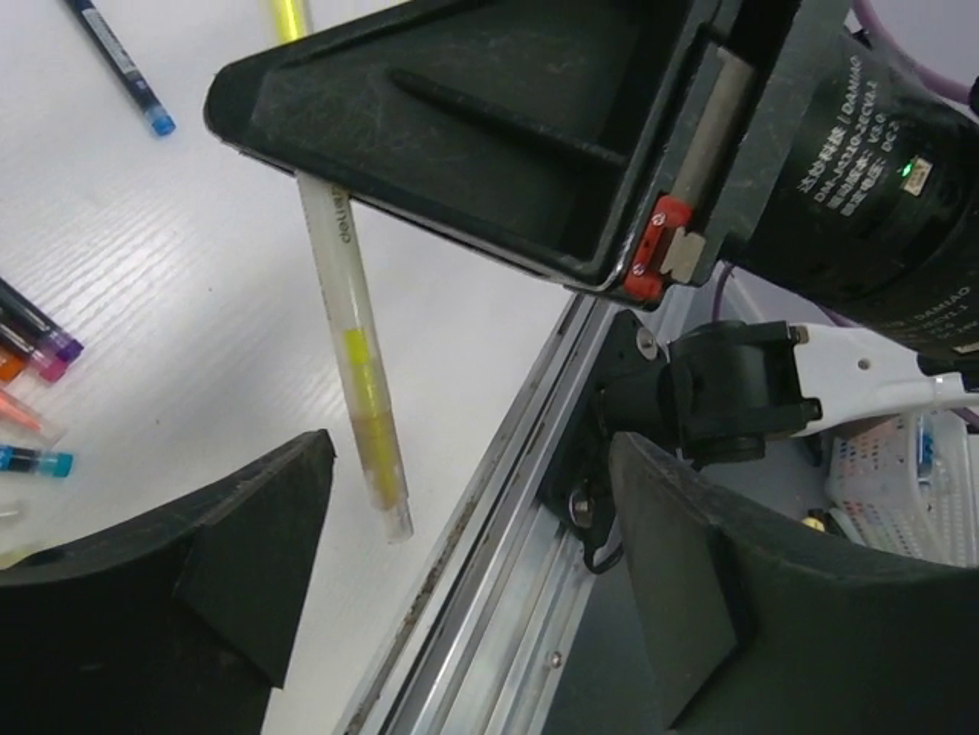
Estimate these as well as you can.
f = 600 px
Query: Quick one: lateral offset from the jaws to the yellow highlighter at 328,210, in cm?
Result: left: 2.7 cm
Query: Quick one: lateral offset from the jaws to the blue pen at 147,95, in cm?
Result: left: 15.5 cm
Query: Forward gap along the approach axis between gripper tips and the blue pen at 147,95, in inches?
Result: approx. 7.7 in
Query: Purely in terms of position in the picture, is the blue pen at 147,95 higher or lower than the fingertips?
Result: higher
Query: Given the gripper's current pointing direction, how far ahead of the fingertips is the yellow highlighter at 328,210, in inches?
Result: approx. 0.8 in
